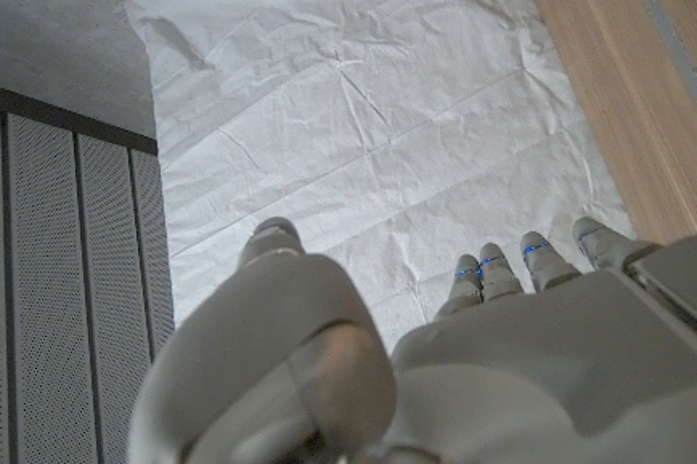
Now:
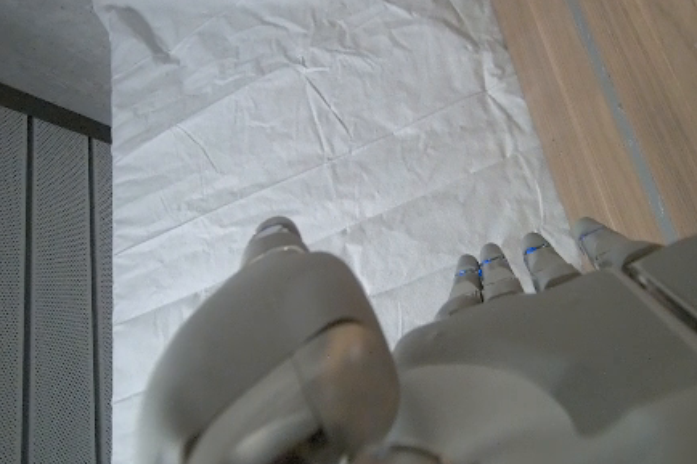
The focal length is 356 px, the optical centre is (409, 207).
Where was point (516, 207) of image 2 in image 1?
[564, 185]
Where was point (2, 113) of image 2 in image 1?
[51, 131]
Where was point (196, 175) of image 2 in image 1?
[241, 176]
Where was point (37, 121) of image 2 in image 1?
[82, 137]
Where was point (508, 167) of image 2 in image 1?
[553, 145]
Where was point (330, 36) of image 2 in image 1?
[361, 27]
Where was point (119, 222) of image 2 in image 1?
[173, 226]
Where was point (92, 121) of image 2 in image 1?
[129, 132]
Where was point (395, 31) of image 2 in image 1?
[427, 16]
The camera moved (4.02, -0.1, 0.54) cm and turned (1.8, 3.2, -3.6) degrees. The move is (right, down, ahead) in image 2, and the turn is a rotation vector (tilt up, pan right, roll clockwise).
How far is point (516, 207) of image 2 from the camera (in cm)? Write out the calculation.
Match in image 1: (564, 185)
Lens distortion: small
Without the rotation = (564, 185) rotated by (-1.8, -3.2, 3.6) degrees = (541, 205)
Shift in x = 541 - 516 = 25 px
Pixels from centre = 541 - 409 = 132 px
Depth = (focal length * move right - pixels from centre * move ahead) / shift = (356 * 4.02 - 132 * 0.54) / 25 = (1431.12 - 71.28) / 25 = 1359.84 / 25 = 54.4 cm
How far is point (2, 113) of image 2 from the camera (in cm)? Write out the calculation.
Match in image 1: (51, 131)
Lens distortion: small, but non-square pixels can throw off triangulation
Depth ~ 118.5 cm
